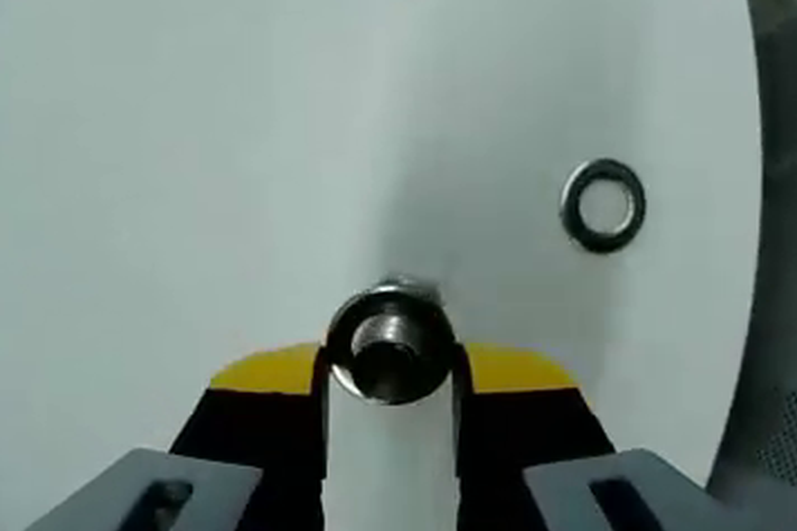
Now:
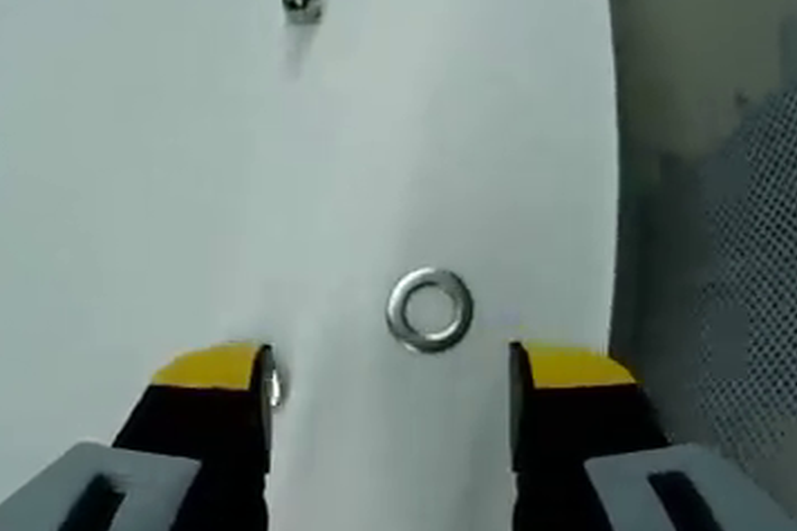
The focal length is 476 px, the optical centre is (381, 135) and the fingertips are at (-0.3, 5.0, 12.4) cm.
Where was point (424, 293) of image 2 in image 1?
[596, 185]
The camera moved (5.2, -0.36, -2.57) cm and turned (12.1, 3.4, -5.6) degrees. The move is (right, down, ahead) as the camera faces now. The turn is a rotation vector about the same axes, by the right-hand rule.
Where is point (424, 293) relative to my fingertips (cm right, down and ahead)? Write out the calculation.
Match in image 1: (596, 185)
Lens distortion: too large to triangulate
Depth ≈ 19.4 cm
Right of the camera ≈ 1.8 cm
Down from the camera ≈ 6.7 cm
Offset = (right, down, depth) - fingertips = (1.8, 6.7, 19.4) - (-0.3, 5.0, 12.4) = (2.1, 1.7, 7.0) cm
If I closed now, would that point be between the fingertips? no
